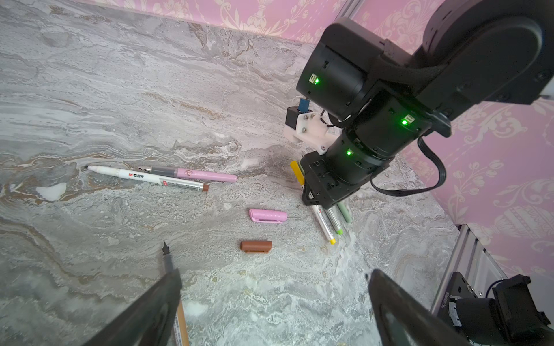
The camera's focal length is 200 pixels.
**What advance is still needed to bring the fingertips level with the pink pen at (174, 172)? Give it in metres.**
0.165

**tool tip to the pink cap at (272, 216), distance please
Give it in metres.**
0.191

**fingertips to the brown cap at (249, 245) under 0.077 metres?**
no

**How far is the pink pen at (174, 172) laterally from where the fingertips are? Give it in metres.**
left 0.128

